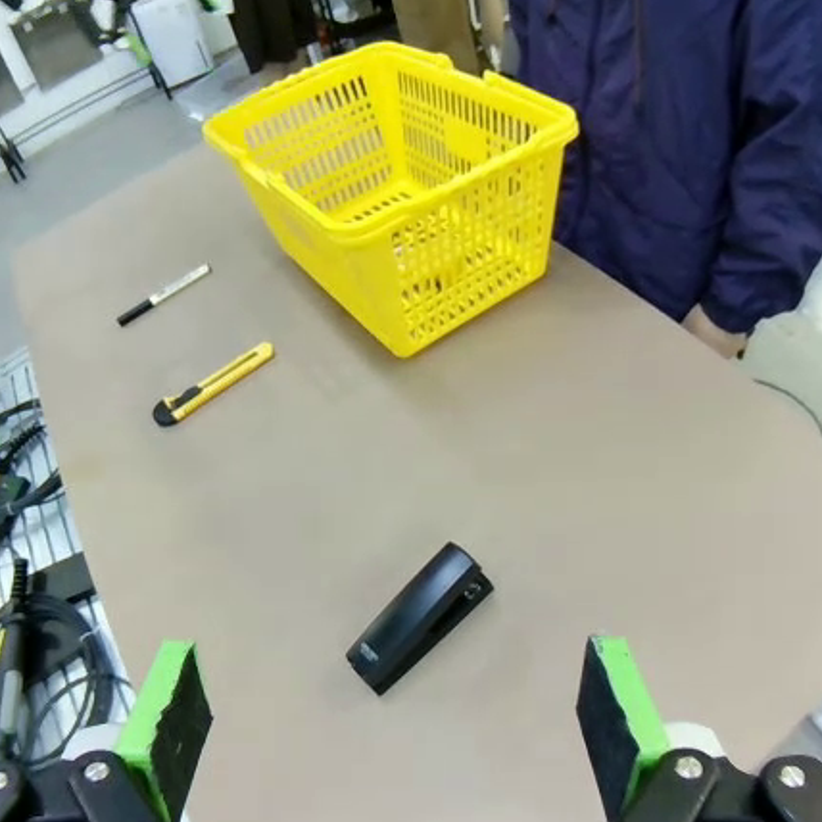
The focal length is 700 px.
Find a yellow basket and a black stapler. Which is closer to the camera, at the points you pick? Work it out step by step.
Yellow basket: at (402, 175), depth ≈ 85.8 cm
Black stapler: at (452, 584), depth ≈ 47.3 cm
Compare the depths: 47.3 < 85.8
Closer: black stapler
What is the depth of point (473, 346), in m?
0.675
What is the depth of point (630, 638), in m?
0.467
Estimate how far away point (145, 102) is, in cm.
373.2
